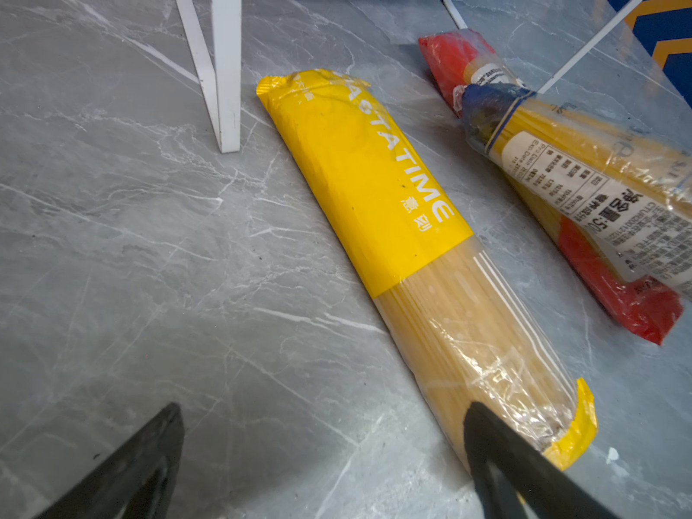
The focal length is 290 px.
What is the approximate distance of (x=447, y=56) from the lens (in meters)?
0.257

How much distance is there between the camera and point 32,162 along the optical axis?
0.482 ft

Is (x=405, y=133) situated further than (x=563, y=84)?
No

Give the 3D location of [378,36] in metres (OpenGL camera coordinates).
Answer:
(0.030, 0.202, -0.280)

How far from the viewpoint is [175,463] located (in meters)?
0.087

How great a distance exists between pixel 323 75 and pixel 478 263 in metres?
0.157

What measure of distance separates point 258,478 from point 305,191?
0.503ft

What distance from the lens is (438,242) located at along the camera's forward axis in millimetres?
176

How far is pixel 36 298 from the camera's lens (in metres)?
0.129

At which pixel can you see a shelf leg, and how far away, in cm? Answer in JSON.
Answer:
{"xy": [222, 77], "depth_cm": 13.8}

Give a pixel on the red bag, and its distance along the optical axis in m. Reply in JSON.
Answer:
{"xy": [639, 305], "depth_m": 0.228}

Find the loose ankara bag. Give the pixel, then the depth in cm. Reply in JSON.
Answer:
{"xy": [594, 179], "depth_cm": 18.5}

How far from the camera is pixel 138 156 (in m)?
0.167

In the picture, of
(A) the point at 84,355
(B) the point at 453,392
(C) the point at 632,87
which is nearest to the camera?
(A) the point at 84,355

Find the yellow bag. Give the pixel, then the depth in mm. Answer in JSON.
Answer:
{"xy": [391, 201], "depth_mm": 178}

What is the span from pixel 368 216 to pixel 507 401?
0.384 ft

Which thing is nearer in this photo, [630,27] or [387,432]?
[387,432]

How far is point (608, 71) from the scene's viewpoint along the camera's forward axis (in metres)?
0.412

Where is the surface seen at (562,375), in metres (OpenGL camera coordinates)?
(0.119, -0.060, -0.169)

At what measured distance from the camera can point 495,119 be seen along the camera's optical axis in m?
0.212

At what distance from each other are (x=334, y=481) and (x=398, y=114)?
25.0 centimetres
